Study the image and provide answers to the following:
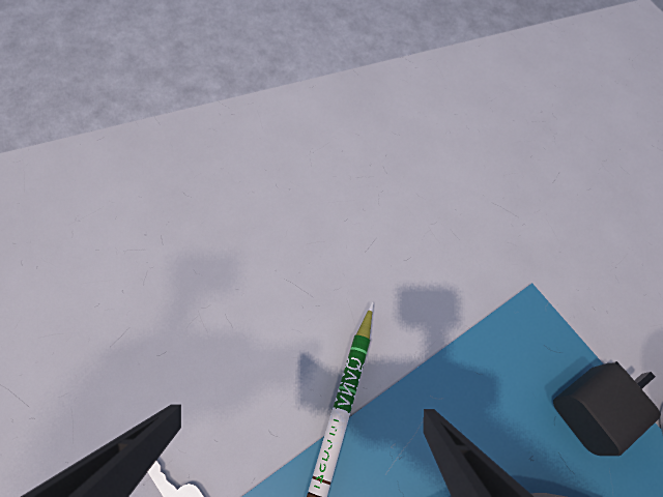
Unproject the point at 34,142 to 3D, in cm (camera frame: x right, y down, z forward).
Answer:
(-83.4, -29.8, 121.9)

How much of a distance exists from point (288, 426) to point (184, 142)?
0.778ft

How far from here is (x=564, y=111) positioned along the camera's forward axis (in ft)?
1.392

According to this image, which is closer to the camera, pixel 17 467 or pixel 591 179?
pixel 17 467

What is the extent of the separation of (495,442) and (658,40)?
0.492 metres

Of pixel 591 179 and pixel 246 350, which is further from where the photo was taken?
pixel 591 179

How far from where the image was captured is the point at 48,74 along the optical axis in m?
1.328

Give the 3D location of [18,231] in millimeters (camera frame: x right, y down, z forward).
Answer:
(-224, -12, 311)

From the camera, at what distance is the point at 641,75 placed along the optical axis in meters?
0.461

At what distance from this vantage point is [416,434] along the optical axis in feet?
0.915

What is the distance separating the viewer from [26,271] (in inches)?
11.77

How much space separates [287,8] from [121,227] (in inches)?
59.79

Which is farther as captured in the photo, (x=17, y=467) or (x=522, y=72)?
(x=522, y=72)

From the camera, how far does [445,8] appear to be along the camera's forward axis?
5.498ft

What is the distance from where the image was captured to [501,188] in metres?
0.375

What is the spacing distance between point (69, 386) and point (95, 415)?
2.5cm

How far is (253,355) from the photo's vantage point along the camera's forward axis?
291 mm
